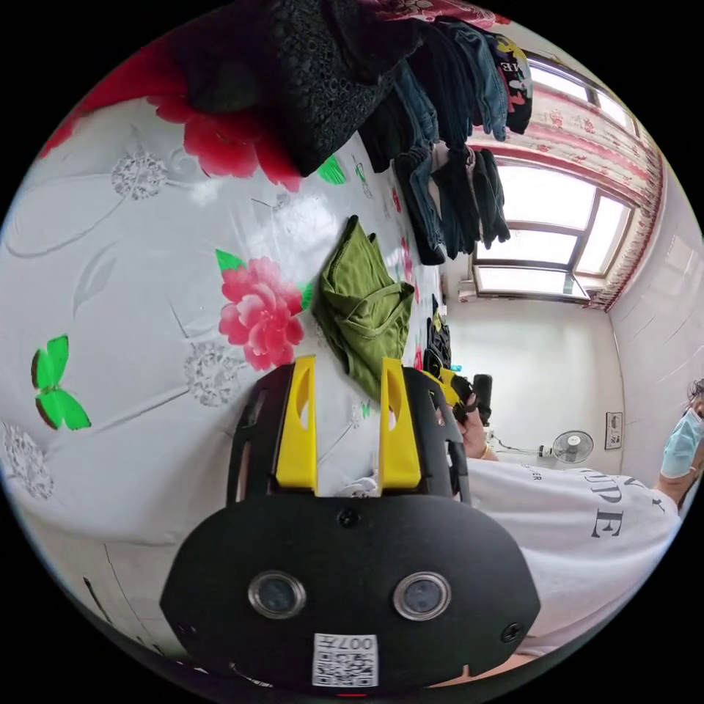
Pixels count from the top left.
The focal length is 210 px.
Quick check: how far is point [506, 311] from point [534, 296], in cm? Round it.

51

Point [287, 320] — depth, in cm? Round it.

15

How far is point [534, 296] from me, looking through this camera, in cm? Round it.

163

camera to point [289, 348] distance pls
[cm] Round it.

15

At what distance from the camera does point [499, 259] appear, in cm? Round it.

195

Pick the farther one: point [372, 403] or point [347, 425].

point [372, 403]

Say how far point [289, 348] is from point [499, 259]. [cm] Round it.

280

Looking at this photo, what's the depth of point [506, 311], in cm? Round it.

213

